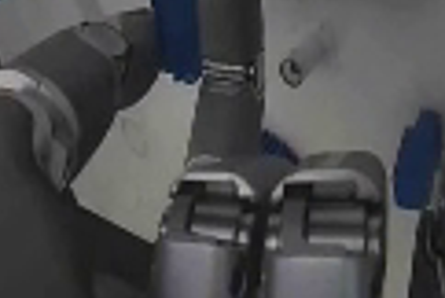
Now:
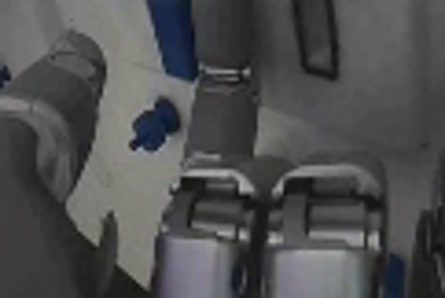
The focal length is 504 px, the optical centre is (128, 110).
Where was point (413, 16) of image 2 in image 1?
out of view
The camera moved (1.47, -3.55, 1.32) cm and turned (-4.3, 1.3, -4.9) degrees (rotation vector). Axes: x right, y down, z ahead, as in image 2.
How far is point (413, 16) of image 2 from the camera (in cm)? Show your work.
Same point in image 1: out of view, so can't triangulate
Depth ≈ 9.2 cm
